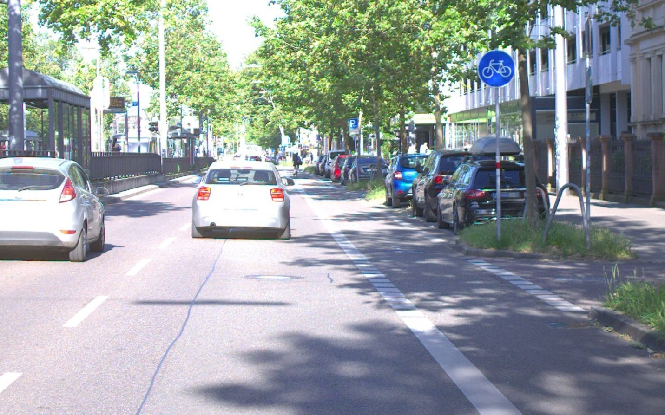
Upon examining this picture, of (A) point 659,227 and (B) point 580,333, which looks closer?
(B) point 580,333

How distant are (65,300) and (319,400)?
258 inches

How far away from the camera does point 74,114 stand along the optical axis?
41.8m

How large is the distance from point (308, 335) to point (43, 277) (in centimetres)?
605

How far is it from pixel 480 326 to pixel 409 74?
113 ft

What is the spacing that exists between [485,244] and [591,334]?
11065 mm

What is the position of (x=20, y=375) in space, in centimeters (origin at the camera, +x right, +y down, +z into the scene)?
(-211, 113, 1074)

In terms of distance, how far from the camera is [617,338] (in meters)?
13.6

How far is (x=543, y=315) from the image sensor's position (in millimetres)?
15444

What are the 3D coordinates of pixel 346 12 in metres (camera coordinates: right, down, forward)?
(0.43, -6.04, 49.49)

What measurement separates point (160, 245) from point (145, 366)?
1350cm

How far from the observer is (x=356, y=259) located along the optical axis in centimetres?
2285

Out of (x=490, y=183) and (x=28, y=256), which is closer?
(x=28, y=256)

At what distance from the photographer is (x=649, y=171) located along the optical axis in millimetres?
42446

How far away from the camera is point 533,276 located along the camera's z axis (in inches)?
787

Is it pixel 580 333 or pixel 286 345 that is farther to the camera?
pixel 580 333

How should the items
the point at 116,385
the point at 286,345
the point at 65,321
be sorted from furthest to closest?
the point at 65,321, the point at 286,345, the point at 116,385

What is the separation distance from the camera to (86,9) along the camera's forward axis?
5736 centimetres

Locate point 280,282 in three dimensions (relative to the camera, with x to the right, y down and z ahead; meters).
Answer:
(-0.60, 0.86, 18.53)

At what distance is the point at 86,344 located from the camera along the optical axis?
12.6 meters

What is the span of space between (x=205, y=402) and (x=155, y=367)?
62.3 inches

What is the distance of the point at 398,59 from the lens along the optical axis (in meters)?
50.7

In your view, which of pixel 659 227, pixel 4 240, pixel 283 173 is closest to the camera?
pixel 4 240
